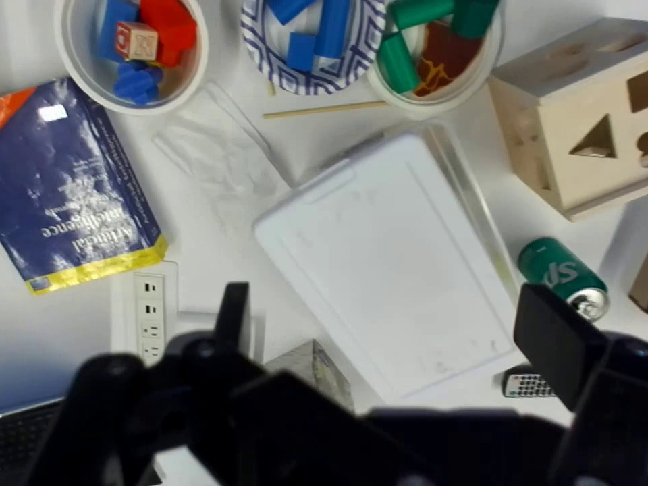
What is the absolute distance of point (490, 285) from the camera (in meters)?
0.57

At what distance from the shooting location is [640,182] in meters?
0.52

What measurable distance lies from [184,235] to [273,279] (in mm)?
139

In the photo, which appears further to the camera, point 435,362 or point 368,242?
point 435,362

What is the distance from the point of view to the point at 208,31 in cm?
55.3

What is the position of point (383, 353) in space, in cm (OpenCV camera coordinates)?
(7.2, 13.4, 60.8)

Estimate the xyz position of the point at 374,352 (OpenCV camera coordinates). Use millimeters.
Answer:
(61, 133, 608)

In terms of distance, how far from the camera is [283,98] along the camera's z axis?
594 mm

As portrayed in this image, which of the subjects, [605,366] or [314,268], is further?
[314,268]

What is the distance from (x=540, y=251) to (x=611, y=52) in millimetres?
260

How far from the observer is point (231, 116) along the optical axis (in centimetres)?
59.5

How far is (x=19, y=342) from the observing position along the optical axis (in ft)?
2.39

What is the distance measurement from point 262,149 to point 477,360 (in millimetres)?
371

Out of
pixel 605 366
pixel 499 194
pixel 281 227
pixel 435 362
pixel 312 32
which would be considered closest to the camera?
pixel 605 366

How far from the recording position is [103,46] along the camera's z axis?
1.692ft

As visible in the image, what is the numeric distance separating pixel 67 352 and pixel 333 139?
0.52m

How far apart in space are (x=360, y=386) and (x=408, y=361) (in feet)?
0.67

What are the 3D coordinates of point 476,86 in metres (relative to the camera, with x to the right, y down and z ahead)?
(0.173, -0.178, 0.578)

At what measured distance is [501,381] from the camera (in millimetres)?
805

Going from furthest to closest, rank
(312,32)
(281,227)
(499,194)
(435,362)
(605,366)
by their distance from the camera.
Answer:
(499,194) > (435,362) > (312,32) > (281,227) > (605,366)

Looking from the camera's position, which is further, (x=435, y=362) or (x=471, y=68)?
(x=435, y=362)

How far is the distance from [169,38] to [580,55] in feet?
1.35

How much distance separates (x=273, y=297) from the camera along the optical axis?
2.338 ft
